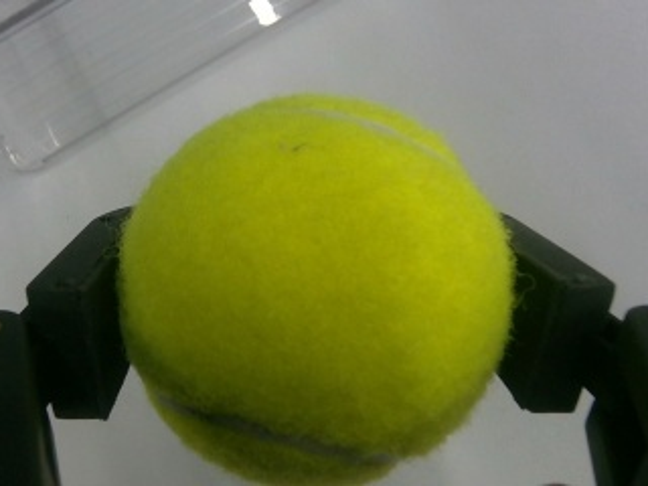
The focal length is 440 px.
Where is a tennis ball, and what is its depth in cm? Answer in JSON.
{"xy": [316, 274], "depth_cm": 6.0}
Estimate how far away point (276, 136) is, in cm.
6.8
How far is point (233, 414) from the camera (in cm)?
6.3
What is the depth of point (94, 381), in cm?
7.6
